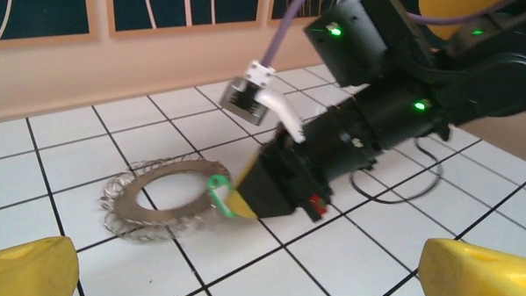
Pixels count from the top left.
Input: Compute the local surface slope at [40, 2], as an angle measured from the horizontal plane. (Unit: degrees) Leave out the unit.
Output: 88
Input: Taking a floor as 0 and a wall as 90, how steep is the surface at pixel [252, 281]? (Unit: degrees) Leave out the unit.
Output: 0
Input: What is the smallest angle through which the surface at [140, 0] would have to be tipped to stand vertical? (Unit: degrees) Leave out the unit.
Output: 1
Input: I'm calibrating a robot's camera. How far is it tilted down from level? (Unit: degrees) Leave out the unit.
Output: 34
